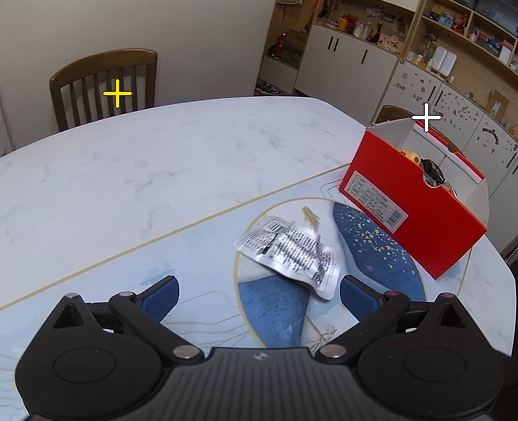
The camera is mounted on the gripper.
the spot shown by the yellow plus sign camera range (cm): 82.6
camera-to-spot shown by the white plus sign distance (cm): 155.1
